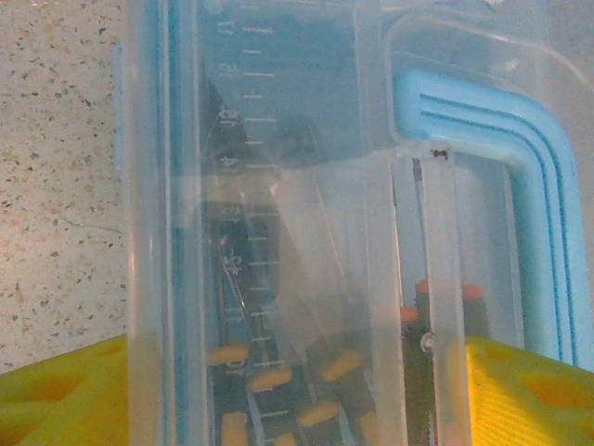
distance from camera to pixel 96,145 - 7.1 in.
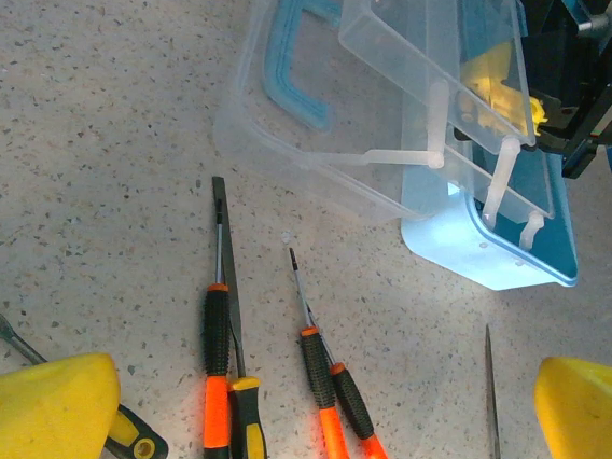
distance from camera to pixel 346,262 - 11.6 in.
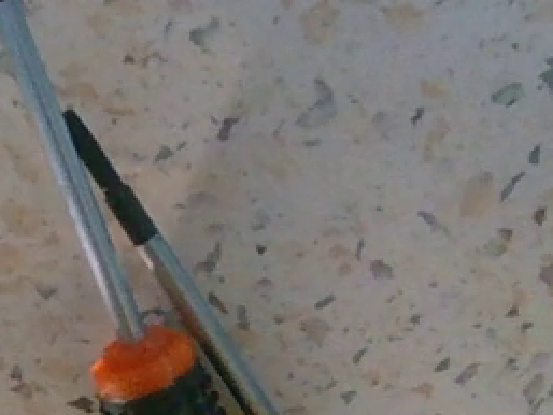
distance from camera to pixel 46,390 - 3.5 in.
